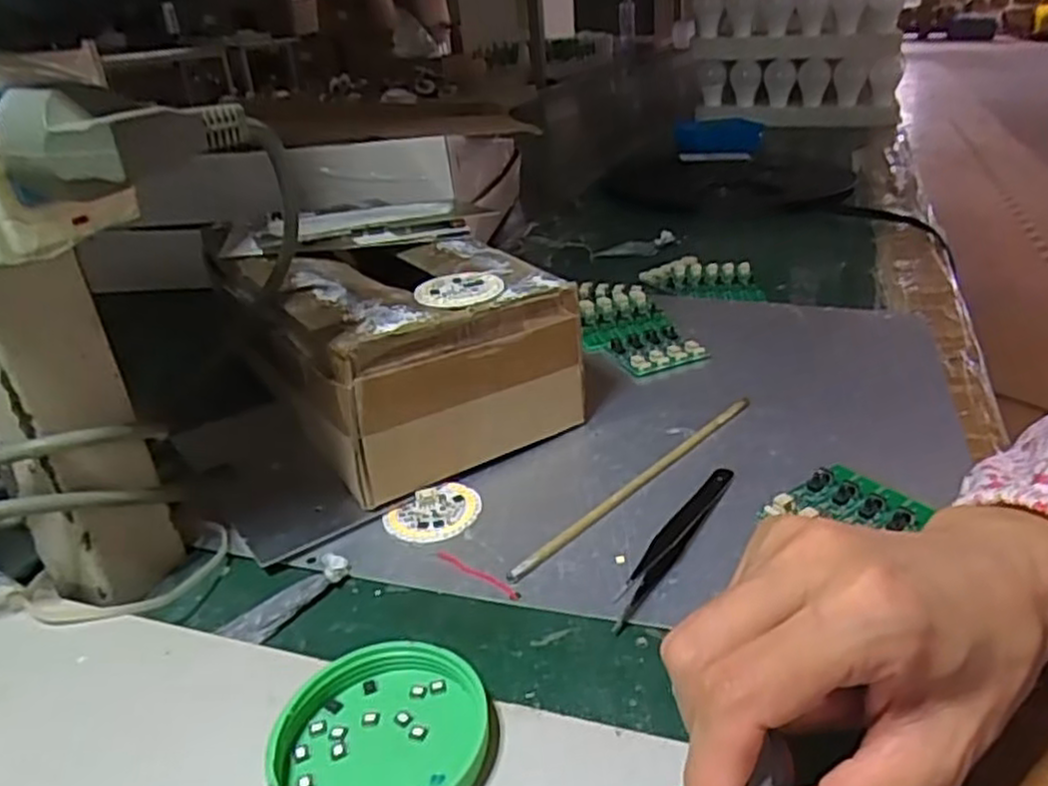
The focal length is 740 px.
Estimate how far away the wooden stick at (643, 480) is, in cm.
37.2
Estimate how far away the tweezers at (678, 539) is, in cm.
33.2
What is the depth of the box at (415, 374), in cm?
42.2
